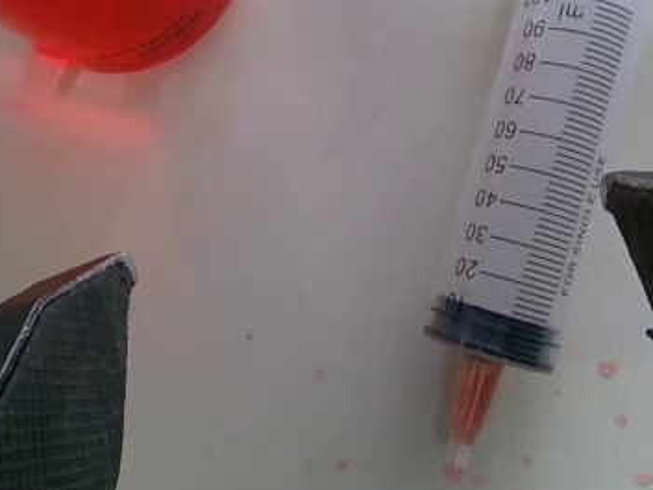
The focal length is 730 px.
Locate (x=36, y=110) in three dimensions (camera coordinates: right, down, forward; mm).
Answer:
(-87, -41, 215)

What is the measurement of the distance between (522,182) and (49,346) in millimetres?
124

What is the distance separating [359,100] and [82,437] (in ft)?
0.478

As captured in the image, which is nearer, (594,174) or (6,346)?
(6,346)

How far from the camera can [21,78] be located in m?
0.216

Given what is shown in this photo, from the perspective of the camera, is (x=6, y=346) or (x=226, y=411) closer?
(x=6, y=346)

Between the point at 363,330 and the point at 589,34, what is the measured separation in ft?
0.307

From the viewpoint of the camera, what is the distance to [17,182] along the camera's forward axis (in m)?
0.214

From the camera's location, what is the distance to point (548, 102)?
0.172 metres

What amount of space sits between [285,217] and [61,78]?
0.081m

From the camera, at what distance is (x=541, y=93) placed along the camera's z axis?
0.567 feet

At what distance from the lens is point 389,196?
202 mm

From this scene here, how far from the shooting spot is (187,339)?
0.205m

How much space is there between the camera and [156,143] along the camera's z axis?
0.691 feet

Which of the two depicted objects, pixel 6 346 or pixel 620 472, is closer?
pixel 6 346

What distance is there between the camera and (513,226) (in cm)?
17.1

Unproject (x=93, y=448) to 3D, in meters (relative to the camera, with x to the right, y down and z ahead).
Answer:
(-0.026, 0.022, 0.080)

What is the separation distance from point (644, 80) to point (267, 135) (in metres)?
0.104

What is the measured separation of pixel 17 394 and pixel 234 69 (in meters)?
0.157

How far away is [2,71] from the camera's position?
0.712 ft

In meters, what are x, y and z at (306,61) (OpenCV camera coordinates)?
(-0.006, -0.053, 0.208)
